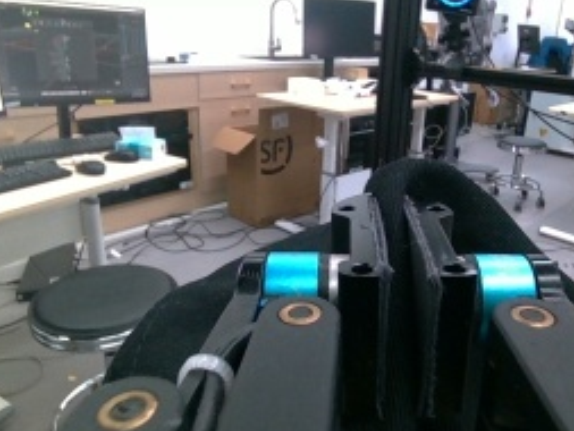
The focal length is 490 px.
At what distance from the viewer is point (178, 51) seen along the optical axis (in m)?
2.961

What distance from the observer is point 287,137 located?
2677 millimetres

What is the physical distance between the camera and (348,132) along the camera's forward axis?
8.089ft

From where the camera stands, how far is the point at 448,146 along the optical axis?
365.3 centimetres

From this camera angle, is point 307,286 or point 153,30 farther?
point 153,30

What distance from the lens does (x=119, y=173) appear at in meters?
1.539

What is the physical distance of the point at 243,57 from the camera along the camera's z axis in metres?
3.125

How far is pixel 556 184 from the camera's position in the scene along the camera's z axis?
3576 mm

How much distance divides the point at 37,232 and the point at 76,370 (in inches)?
19.83

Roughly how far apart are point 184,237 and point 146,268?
1338mm

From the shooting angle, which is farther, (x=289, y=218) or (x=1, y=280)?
(x=289, y=218)

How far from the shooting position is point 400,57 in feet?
4.507

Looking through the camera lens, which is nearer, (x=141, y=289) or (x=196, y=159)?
(x=141, y=289)

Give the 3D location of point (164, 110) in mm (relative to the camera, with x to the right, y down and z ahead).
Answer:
(-637, -556, 2679)

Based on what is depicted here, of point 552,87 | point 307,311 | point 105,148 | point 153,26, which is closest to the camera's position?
point 307,311

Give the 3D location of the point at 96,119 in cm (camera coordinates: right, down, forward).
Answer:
(-89.1, -45.5, 243.0)

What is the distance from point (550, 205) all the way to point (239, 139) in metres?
2.113

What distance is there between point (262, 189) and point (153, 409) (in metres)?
2.640

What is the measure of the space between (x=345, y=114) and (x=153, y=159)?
35.33 inches

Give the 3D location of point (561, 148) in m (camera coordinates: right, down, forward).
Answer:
(2.522, -0.617, 4.276)

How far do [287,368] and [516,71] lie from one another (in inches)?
50.37

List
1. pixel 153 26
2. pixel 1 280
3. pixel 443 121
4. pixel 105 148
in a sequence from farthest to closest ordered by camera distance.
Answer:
pixel 443 121 → pixel 153 26 → pixel 1 280 → pixel 105 148

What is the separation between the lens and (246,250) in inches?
97.25
